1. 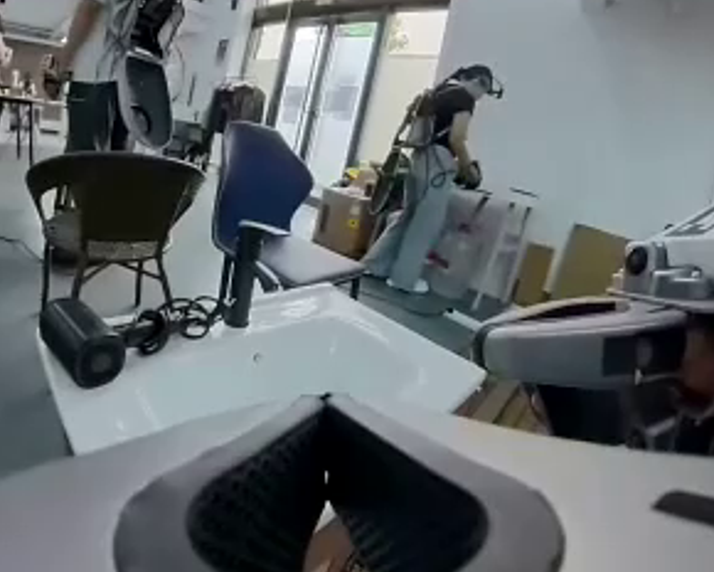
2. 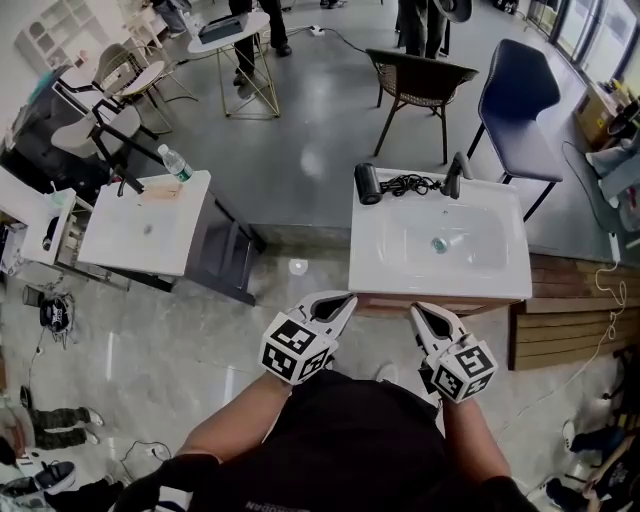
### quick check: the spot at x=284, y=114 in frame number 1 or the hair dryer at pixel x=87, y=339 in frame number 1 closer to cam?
The hair dryer at pixel x=87, y=339 in frame number 1.

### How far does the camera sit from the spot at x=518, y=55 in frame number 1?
~2.51 meters.

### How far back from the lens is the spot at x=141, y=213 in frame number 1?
~0.92 meters.

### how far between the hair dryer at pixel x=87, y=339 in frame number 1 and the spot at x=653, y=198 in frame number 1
~3.08 meters.

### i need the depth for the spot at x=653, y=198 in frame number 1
~2.23 meters.

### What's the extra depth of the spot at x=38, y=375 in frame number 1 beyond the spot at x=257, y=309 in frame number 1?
~0.20 meters.

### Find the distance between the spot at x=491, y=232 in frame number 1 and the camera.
~2.53 meters.

